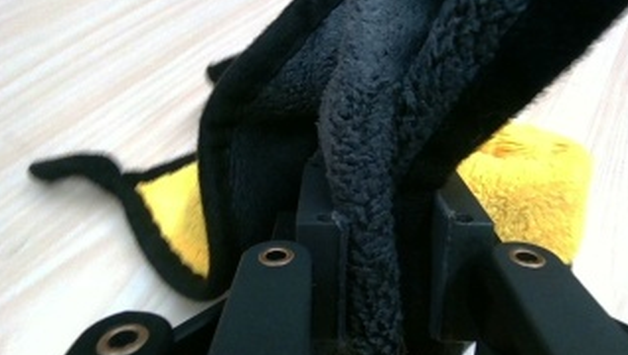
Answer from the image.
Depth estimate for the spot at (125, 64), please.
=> 24.1 cm
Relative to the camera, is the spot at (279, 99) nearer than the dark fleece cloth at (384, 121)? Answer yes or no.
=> no
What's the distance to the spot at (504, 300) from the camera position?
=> 6.2 cm
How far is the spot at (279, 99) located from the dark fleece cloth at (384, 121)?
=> 3.1 cm
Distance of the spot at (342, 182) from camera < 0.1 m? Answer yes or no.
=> yes
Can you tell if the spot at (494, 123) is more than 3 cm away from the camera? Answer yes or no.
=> yes
